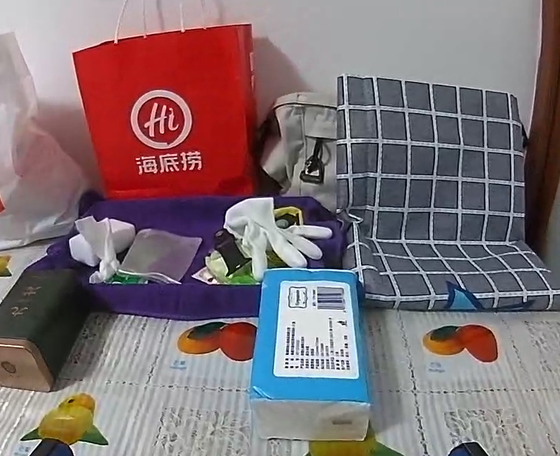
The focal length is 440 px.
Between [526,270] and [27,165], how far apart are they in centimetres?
66.5

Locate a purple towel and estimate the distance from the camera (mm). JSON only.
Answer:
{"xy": [154, 301], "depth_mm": 442}

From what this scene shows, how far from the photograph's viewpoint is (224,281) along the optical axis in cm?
46.4

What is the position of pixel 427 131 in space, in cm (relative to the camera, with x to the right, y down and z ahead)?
(18.7, -12.9, 52.9)

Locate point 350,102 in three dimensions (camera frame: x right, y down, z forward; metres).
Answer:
(0.086, -0.157, 0.516)

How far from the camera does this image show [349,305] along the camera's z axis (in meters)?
0.374

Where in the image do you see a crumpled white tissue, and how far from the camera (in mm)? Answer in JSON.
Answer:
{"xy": [101, 244], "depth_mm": 511}

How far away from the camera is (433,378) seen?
368 millimetres

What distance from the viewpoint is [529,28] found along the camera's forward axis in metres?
0.594

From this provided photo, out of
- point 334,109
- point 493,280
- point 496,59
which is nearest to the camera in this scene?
point 493,280

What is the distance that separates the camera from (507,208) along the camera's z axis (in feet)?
1.778

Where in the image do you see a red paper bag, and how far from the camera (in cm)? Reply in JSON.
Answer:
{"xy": [171, 114], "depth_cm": 56.4}

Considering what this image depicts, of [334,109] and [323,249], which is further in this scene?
[334,109]

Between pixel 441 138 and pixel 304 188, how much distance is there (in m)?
0.199

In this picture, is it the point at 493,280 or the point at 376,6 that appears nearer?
the point at 493,280

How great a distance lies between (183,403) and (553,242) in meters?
0.677

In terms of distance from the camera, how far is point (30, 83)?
51.9 centimetres

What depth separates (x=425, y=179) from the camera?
0.537 meters

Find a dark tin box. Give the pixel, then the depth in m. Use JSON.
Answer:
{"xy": [30, 329], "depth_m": 0.348}

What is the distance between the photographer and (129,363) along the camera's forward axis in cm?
39.6

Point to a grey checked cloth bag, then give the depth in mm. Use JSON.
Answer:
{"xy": [436, 191], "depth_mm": 545}

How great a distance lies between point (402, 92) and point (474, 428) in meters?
0.399
